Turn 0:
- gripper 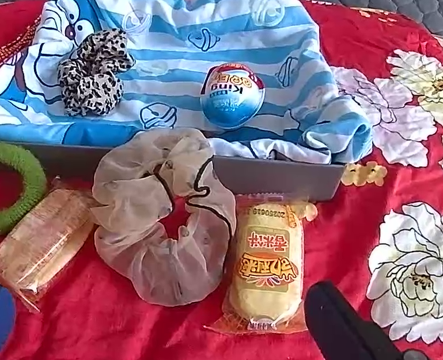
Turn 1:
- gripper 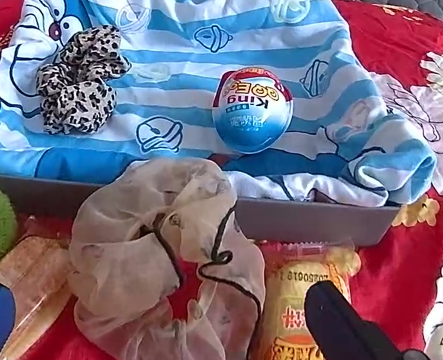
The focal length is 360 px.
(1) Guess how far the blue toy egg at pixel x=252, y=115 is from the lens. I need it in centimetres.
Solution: Around 21.2 cm.
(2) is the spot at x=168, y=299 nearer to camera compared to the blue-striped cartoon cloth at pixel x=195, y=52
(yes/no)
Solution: yes
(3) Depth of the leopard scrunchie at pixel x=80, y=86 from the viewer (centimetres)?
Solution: The leopard scrunchie at pixel x=80, y=86 sits about 23.6 cm away.
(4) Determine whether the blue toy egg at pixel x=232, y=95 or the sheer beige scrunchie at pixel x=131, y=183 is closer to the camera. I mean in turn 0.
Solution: The sheer beige scrunchie.
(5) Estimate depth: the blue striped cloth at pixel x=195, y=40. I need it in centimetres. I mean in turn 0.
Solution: Roughly 38.2 cm from the viewpoint.
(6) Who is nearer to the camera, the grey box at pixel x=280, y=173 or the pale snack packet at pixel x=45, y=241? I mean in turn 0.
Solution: The pale snack packet, I think.
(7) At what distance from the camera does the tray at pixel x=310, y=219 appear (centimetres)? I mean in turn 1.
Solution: About 18.1 cm.
